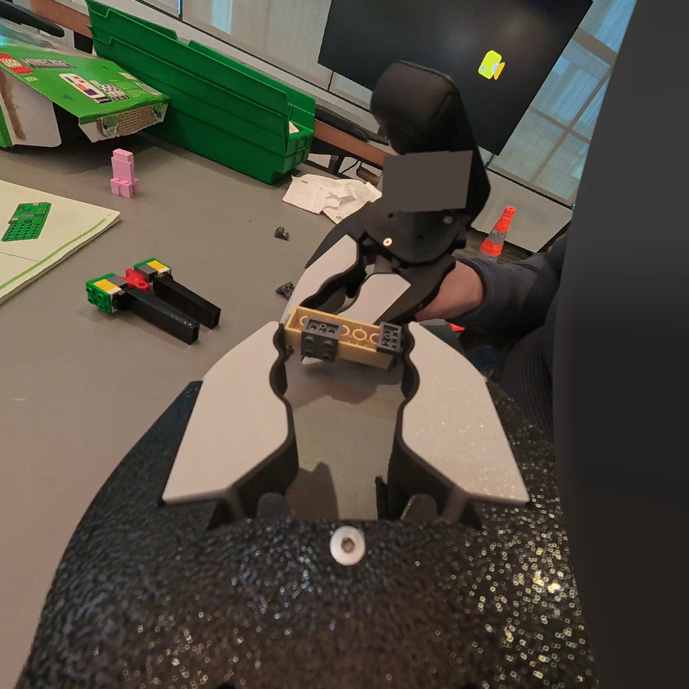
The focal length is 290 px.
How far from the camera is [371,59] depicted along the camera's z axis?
208.2cm

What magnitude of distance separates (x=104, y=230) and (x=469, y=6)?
294.5cm

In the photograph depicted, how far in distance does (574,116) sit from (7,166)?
4.850 metres

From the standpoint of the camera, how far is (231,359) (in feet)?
0.330

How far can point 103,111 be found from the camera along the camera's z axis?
0.303 metres

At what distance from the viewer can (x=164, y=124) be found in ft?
1.501

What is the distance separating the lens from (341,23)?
1959 mm

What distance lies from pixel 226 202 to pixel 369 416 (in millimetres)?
348

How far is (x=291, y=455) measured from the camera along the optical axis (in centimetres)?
7.4

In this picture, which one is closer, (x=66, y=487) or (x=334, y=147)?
(x=66, y=487)

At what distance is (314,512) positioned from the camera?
150 mm

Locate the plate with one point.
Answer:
(285, 289)

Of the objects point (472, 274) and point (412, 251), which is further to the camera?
point (472, 274)

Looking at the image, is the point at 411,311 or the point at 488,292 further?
the point at 488,292

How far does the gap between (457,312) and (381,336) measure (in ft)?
0.567

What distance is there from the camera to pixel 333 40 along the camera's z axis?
6.613 ft

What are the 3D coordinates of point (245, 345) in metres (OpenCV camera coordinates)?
(-0.037, 0.000, 0.108)

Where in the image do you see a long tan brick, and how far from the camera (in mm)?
(360, 335), 131 mm

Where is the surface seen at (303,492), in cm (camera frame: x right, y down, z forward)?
(-2.2, 7.9, 15.5)

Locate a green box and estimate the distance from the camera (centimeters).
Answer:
(74, 78), 30.4 centimeters

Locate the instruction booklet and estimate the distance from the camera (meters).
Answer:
(48, 231), 0.225 meters
